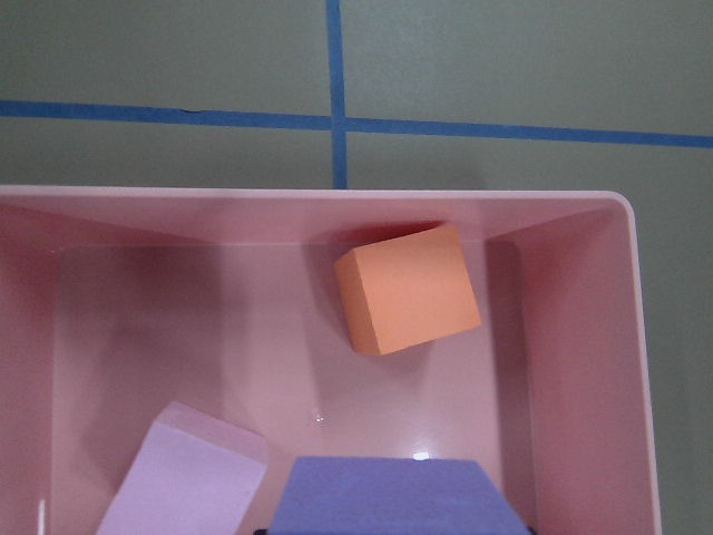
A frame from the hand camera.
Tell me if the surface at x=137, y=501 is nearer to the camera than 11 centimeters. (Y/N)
N

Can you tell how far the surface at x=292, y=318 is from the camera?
Depth: 33.1 centimeters.

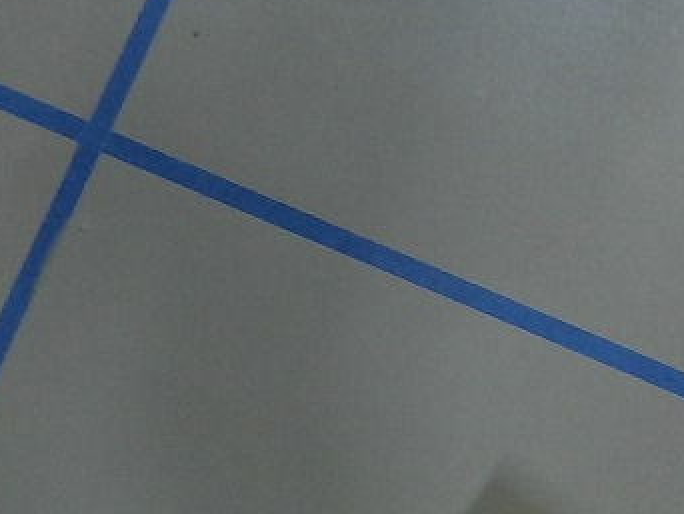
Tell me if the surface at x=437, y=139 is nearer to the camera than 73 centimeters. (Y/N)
Y

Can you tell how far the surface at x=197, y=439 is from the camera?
Depth: 39.4 centimeters.

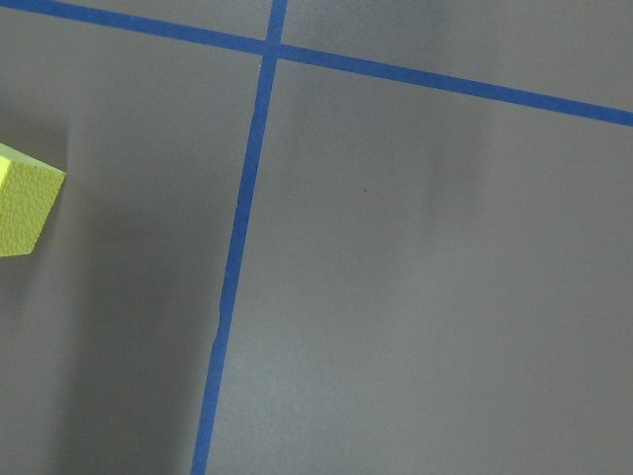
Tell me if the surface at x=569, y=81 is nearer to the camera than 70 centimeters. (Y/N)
Y

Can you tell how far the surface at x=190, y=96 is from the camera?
Depth: 31.0 centimeters.

